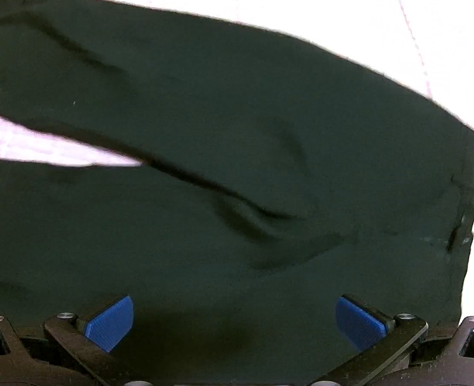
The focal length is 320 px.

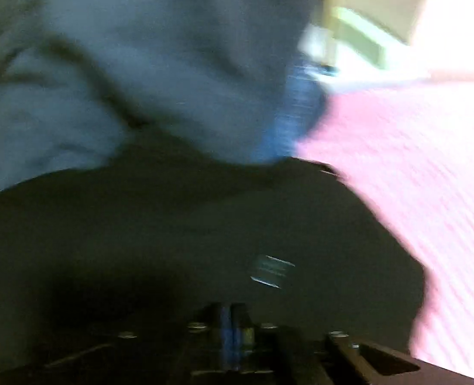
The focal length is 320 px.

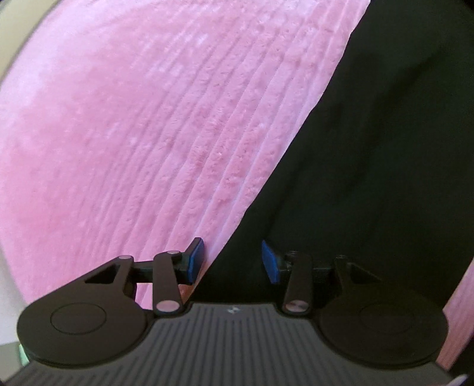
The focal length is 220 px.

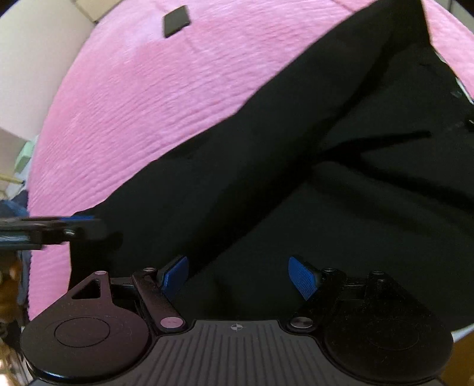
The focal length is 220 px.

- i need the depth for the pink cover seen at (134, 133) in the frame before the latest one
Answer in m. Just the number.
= 0.16
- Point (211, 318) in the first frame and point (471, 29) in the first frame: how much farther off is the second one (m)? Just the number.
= 0.22
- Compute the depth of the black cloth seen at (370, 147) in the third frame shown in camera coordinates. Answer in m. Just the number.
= 0.13
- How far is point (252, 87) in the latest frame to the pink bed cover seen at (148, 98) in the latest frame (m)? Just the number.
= 0.19
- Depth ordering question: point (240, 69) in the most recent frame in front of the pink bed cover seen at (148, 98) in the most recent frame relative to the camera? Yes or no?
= yes
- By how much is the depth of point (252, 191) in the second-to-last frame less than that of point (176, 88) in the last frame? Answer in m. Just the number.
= 0.17
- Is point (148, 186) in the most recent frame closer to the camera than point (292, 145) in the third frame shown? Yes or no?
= no
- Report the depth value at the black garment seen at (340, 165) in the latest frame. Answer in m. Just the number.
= 0.19
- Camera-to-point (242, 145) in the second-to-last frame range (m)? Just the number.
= 0.15
